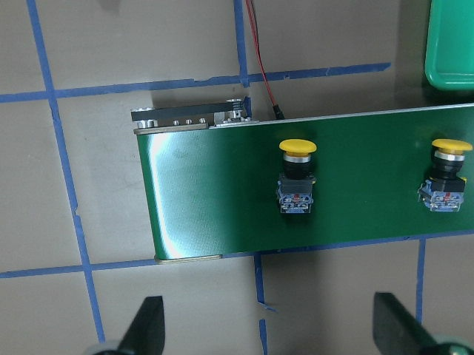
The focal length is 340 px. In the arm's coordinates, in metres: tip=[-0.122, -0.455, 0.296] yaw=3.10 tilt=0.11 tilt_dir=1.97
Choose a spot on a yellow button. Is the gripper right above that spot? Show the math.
Yellow button: pixel (295, 147)
Where the gripper would land: (241, 186)
Gap right in the image ~ 0.056 m
Gap up in the image ~ 0.045 m
Image right, in the arm's axes = (cos(yaw), sin(yaw)) = (cos(3.10), sin(3.10)) = (-0.999, 0.042)
Image up, in the arm's axes = (-sin(yaw), cos(yaw)) = (-0.042, -0.999)
Move = gap right * image right + gap up * image up = 0.056 * (-0.999, 0.042) + 0.045 * (-0.042, -0.999) = (-0.058, -0.043) m
Target = tip + move = (-0.122, -0.455) + (-0.058, -0.043) = (-0.180, -0.498) m
Distance to move = sqrt((-0.058)**2 + (-0.043)**2) = 0.072 m
Lined up (within 0.02 m)? 0.072 >= 0.02, so no
